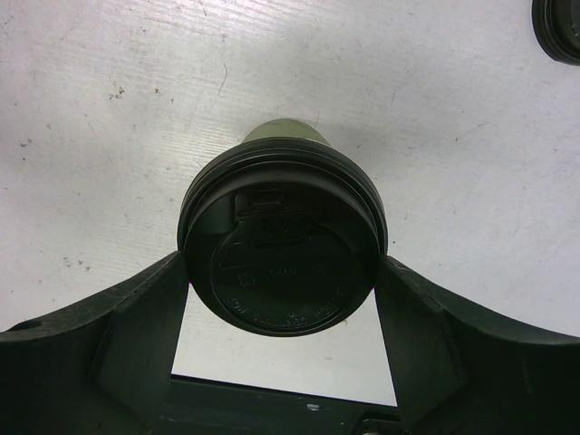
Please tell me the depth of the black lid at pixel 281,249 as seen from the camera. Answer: ~13.6 centimeters
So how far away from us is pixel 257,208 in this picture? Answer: ~12.9 centimeters
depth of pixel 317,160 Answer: ~13.3 centimeters
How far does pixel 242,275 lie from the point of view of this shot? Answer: ~14.1 centimeters
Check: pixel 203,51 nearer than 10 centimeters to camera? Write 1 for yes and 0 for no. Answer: 0
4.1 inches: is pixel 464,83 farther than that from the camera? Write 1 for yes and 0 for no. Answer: 1
